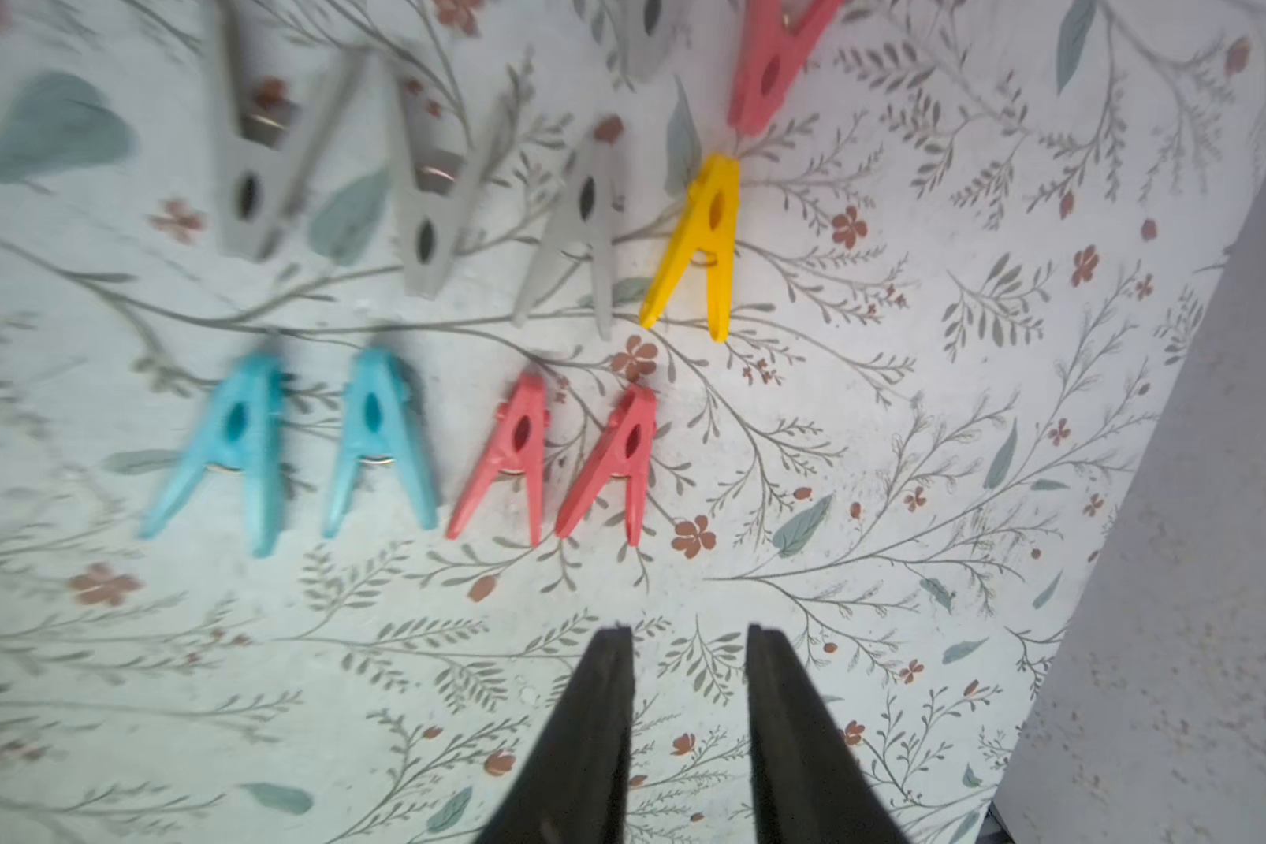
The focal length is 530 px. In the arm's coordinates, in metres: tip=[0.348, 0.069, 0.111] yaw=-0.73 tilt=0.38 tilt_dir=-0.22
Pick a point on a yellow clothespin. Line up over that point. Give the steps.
Yellow clothespin: at (693, 239)
Where the gripper would land: (601, 446)
Error right in the image ~ 0.030 m
Error up in the image ~ 0.063 m
Image right, in the arm's axes = (cos(yaw), sin(yaw)) = (cos(-0.73), sin(-0.73)) = (0.745, -0.667)
Image up, in the arm's axes = (-sin(yaw), cos(yaw)) = (0.667, 0.745)
Move = error right * image right + error up * image up = 0.030 * (0.745, -0.667) + 0.063 * (0.667, 0.745) = (0.064, 0.027) m
Target = tip + move = (0.348, 0.069) + (0.064, 0.027) = (0.412, 0.096) m
Length of the move = sqrt(0.064**2 + 0.027**2) = 0.069 m
Lined up before moving (within 0.02 m)? 0.069 >= 0.02, so no
